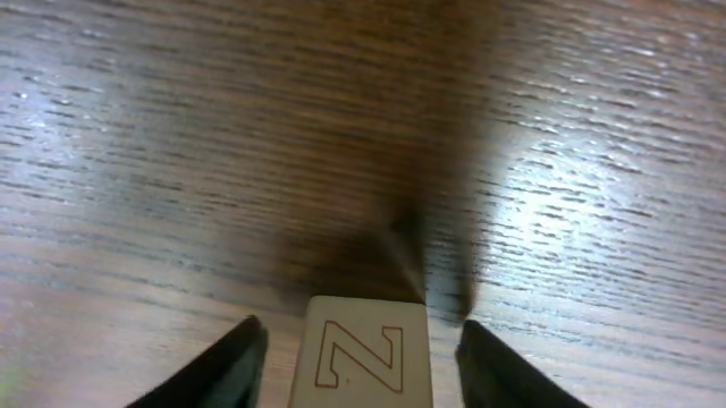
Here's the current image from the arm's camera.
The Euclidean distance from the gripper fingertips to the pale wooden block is 1.7 cm.
